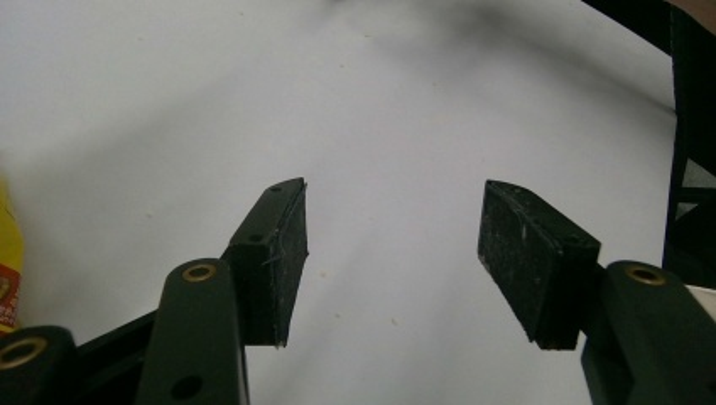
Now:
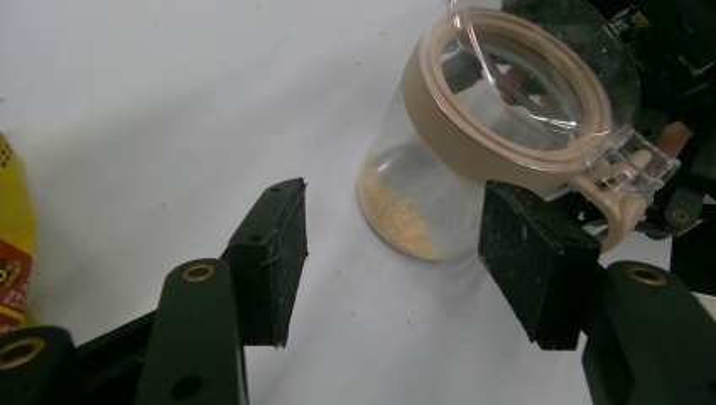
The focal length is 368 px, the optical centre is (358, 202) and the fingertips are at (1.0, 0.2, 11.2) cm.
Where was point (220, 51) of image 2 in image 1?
[204, 62]
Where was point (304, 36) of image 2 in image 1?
[289, 42]
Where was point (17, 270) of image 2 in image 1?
[5, 287]
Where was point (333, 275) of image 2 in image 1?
[318, 278]
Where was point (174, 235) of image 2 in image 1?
[164, 246]
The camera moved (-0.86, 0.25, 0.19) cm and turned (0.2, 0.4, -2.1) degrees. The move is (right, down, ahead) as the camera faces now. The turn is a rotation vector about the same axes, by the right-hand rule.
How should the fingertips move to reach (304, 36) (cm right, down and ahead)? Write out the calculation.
Same point in image 1: (289, 42)
Lens distortion: small
Without the rotation = (289, 42) rotated by (-0.2, -0.4, 2.1) degrees = (292, 41)
Disparity in x = 292 - 304 = -12 px
Pixels from centre = 292 - 358 = -66 px
Depth = (focal length * move right - pixels from centre * move ahead) / disparity = (368 * (-0.86) - (-66) * 0.19) / (-12) = (-316.48 - (-12.54)) / (-12) = -303.94 / (-12) = 25.3 cm
Right of the camera = (x - centre x) * depth / focal length = (304 - 358) * 25.3 / 368 = -3.7 cm
Down from the camera = (y - centre y) * depth / focal length = (36 - 202) * 25.3 / 368 = -11.4 cm
From the fingertips = (right, down, depth) - fingertips = (-3.7, -11.4, 25.3) - (1.0, 0.2, 11.2) = (-4.7, -11.6, 14.1) cm
Between the fingers? no
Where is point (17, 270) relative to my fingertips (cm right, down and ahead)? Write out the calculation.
Same point in image 1: (5, 287)
Lens distortion: small
Without the rotation = (5, 287) rotated by (-0.2, -0.4, 2.1) degrees = (-3, 276)
Disparity in x = -3 - 17 = -20 px
Pixels from centre = -3 - 358 = -361 px
Depth = (focal length * move right - pixels from centre * move ahead) / disparity = (368 * (-0.86) - (-361) * 0.19) / (-20) = (-316.48 - (-68.59)) / (-20) = -247.89 / (-20) = 12.4 cm
Right of the camera = (x - centre x) * depth / focal length = (17 - 358) * 12.4 / 368 = -11.5 cm
Down from the camera = (y - centre y) * depth / focal length = (270 - 202) * 12.4 / 368 = 2.3 cm
From the fingertips = (right, down, depth) - fingertips = (-11.5, 2.3, 12.4) - (1.0, 0.2, 11.2) = (-12.5, 2.1, 1.2) cm
Between the fingers? no
